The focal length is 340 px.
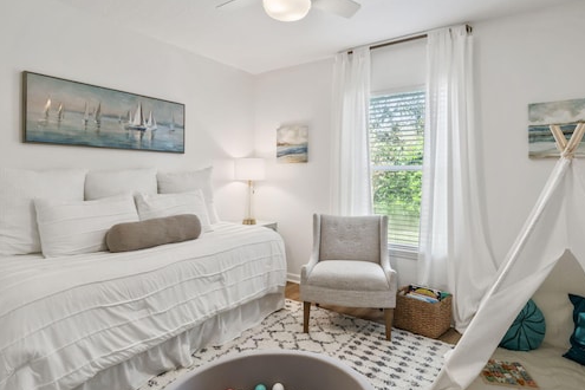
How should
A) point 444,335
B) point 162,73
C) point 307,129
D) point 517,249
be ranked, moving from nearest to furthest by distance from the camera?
point 517,249
point 444,335
point 162,73
point 307,129

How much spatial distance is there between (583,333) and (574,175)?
3.84 feet

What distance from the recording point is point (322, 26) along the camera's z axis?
2878 millimetres

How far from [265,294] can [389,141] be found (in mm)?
1917

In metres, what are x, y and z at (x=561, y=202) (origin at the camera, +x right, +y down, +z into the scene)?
(1.56, 0.04, 1.91)

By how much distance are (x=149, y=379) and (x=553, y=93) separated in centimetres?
348

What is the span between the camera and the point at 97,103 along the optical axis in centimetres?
281

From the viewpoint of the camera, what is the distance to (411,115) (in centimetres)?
324

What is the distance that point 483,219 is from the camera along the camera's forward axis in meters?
2.83

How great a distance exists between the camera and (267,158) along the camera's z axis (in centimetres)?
426

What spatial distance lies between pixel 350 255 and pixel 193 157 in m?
1.95

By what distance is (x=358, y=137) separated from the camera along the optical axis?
3436 mm

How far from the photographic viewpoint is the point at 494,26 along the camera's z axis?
2707 mm

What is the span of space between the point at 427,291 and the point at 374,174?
1236mm

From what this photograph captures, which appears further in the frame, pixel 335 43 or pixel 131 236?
pixel 335 43

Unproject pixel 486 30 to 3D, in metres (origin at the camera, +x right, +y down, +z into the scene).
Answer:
(1.65, -1.41, 2.74)

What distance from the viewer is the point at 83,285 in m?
1.78

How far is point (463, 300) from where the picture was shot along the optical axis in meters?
2.83

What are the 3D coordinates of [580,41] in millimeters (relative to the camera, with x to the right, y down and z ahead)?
(2151, -1143, 2391)

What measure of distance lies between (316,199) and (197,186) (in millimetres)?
1340

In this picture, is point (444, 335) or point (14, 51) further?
point (444, 335)

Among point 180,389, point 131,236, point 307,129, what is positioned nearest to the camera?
point 180,389
